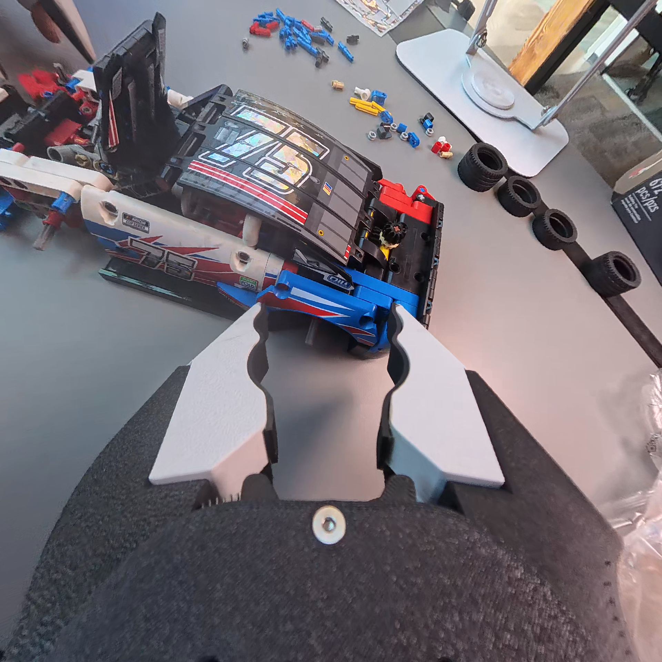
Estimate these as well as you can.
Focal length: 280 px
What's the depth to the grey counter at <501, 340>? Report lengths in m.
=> I'd say 0.230 metres.
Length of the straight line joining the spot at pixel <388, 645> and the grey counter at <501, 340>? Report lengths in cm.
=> Approximately 23.7 centimetres.
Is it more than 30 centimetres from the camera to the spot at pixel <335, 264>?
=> no
